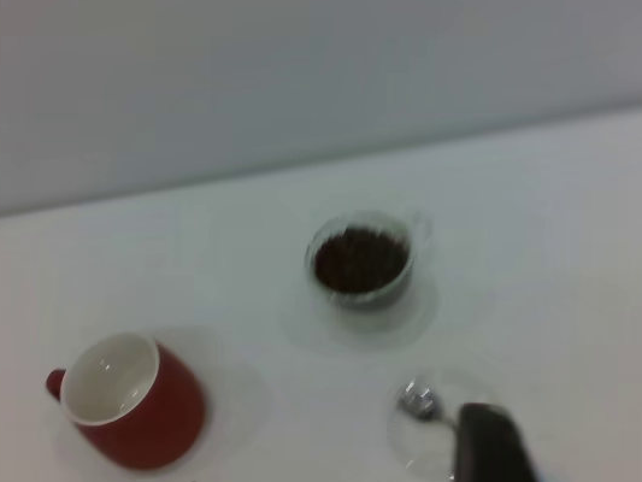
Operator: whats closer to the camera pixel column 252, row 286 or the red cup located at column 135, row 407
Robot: That would be the red cup located at column 135, row 407.
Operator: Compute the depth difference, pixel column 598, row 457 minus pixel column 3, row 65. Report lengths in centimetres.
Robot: Just about -17.0cm.
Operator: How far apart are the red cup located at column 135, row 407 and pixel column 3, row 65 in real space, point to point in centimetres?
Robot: Straight line: 35.4cm.
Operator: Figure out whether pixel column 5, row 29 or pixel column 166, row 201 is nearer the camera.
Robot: Pixel column 5, row 29 is closer.
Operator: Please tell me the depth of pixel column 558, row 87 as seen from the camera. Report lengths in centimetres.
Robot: I'd estimate 67.6cm.
